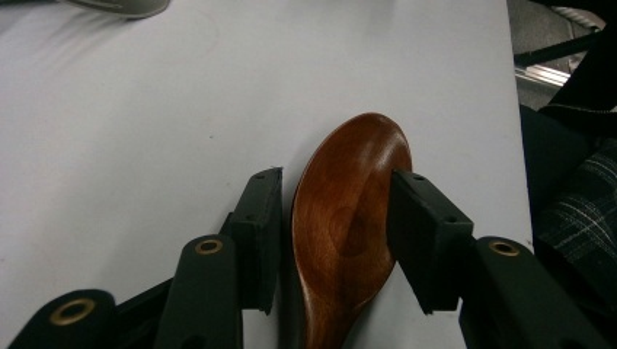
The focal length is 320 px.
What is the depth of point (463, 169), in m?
0.134
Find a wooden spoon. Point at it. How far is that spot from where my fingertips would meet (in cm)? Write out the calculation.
Where the fingertips would meet: at (335, 195), depth ≈ 11.4 cm
Wooden spoon: at (344, 258), depth ≈ 8.9 cm
Forward = object depth − fingertip depth = 8.9 − 11.4 = -2.5 cm
Right of the fingertips ≈ 0.0 cm
Down from the fingertips ≈ 1.6 cm
Total distance = √(forward² + right² + down²) = √((-2.5)² + 0.0² + 1.6²) = 3.0 cm
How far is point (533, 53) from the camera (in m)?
1.108
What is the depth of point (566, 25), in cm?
129.8
